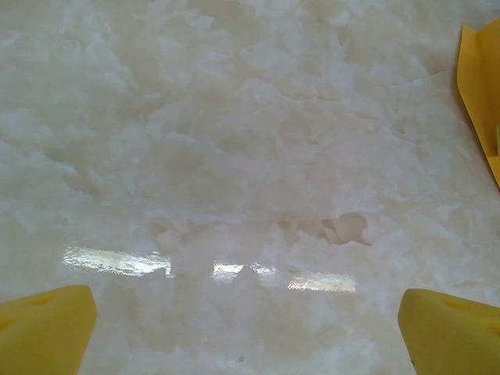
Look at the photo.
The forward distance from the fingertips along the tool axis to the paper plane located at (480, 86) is 10 inches.
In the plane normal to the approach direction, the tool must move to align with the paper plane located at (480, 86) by 9 inches to the right and 1 inch up.
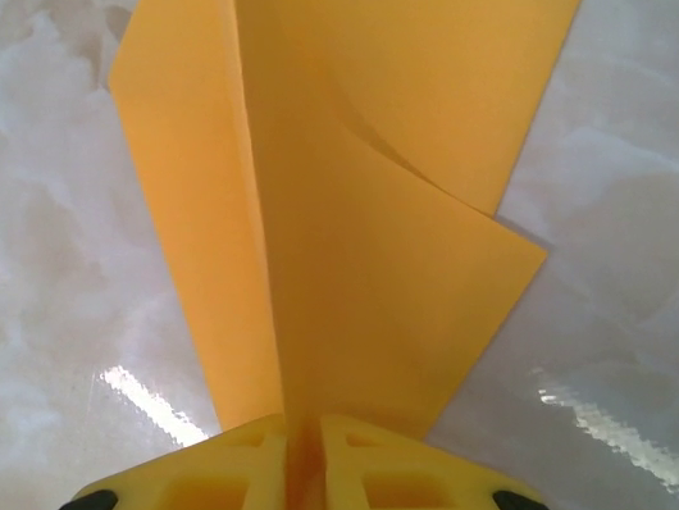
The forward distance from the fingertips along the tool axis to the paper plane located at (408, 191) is 1 inch.
